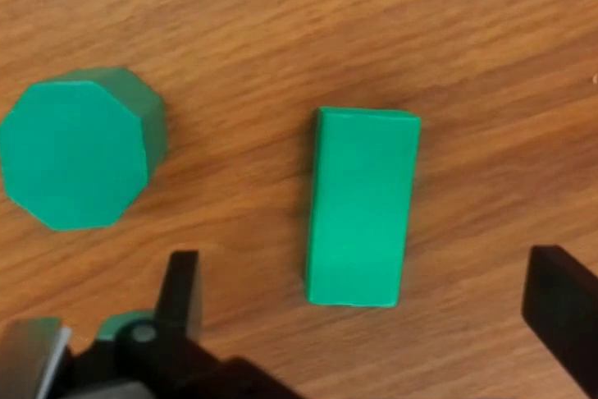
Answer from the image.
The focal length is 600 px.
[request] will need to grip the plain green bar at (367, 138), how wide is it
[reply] 1.2 inches
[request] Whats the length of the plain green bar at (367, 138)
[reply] 2.5 inches
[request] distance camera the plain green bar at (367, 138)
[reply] 7.1 inches
